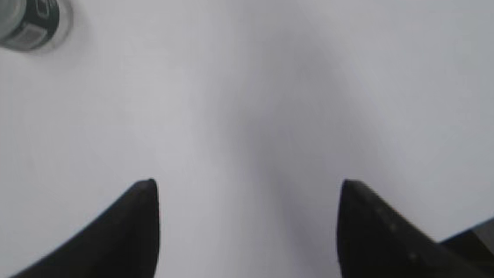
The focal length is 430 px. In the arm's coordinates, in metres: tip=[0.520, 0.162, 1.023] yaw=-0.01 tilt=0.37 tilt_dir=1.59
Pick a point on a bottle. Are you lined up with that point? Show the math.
Bottle: at (6, 10)
Going straight down, the gripper lands at: (244, 137)
Gap right in the image: about -0.152 m
Gap up in the image: about 0.087 m
Image right, in the arm's axes = (cos(yaw), sin(yaw)) = (cos(-0.01), sin(-0.01)) = (1.000, -0.010)
Image up, in the arm's axes = (-sin(yaw), cos(yaw)) = (0.010, 1.000)
Move = gap right * image right + gap up * image up = -0.152 * (1.000, -0.010) + 0.087 * (0.010, 1.000) = (-0.151, 0.089) m
New position = tip + move = (0.520, 0.162) + (-0.151, 0.089) = (0.369, 0.251) m
Distance to move = sqrt((-0.151)^2 + 0.089^2) = 0.175 m
Lined up (within 0.02 m)? 0.175 >= 0.02, so no
